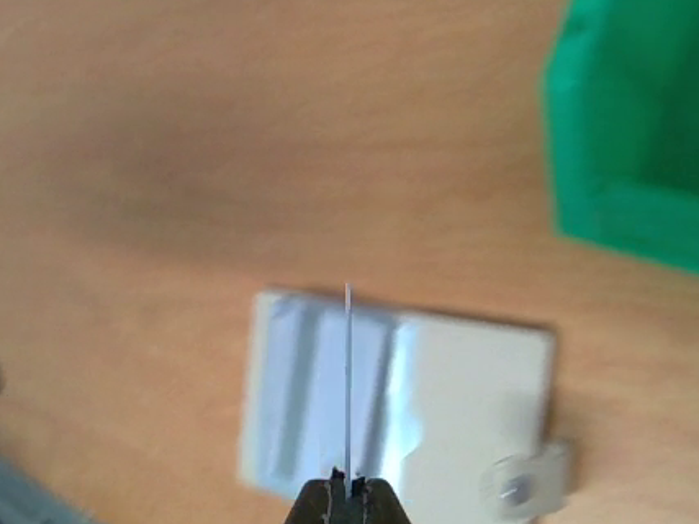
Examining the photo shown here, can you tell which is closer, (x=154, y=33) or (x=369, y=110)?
(x=369, y=110)

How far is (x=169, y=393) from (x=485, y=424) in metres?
0.206

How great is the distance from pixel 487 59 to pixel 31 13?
1.306ft

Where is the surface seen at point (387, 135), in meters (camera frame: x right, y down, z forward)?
(0.017, -0.059, 0.303)

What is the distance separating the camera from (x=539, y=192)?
25.8 centimetres

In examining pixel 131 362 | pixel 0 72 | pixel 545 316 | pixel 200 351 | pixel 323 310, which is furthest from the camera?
pixel 0 72

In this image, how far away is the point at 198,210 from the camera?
377mm

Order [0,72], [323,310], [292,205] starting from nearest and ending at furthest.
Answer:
[323,310] < [292,205] < [0,72]

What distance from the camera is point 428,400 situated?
0.898 ft

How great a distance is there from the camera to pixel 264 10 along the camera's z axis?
354 millimetres

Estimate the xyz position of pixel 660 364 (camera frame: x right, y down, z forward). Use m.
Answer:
(0.111, 0.037, 0.229)

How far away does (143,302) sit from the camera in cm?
40.2

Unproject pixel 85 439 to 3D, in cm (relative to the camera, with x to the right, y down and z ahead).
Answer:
(-18.0, 12.1, 43.1)

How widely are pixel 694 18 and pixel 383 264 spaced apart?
15.4cm

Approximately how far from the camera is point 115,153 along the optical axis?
1.405 ft

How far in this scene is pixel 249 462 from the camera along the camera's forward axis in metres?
0.337

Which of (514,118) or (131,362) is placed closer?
(514,118)

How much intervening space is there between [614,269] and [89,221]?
344 millimetres

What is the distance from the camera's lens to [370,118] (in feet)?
1.011

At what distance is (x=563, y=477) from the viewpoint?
0.232 meters

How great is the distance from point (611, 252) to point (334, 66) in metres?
0.163

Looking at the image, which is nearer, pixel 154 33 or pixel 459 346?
pixel 459 346

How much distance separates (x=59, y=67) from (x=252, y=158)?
0.724 feet
